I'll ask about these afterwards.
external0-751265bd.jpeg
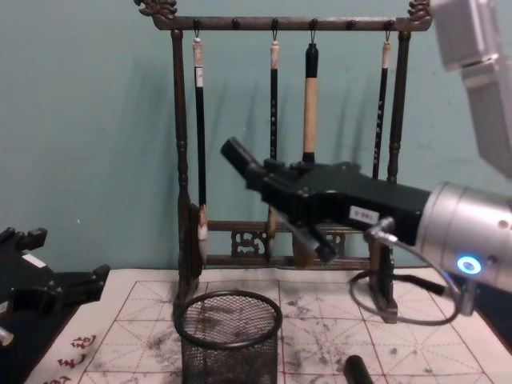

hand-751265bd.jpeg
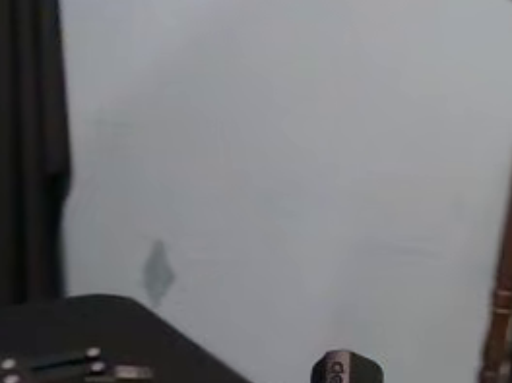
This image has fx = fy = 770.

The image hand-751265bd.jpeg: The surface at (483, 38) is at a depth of 469 millimeters.
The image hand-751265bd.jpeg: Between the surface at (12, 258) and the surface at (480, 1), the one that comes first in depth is the surface at (480, 1).
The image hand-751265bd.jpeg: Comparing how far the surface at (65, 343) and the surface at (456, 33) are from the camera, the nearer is the surface at (456, 33).
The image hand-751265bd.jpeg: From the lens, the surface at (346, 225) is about 579 millimeters away.
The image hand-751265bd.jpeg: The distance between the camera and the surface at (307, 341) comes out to 623 millimeters.
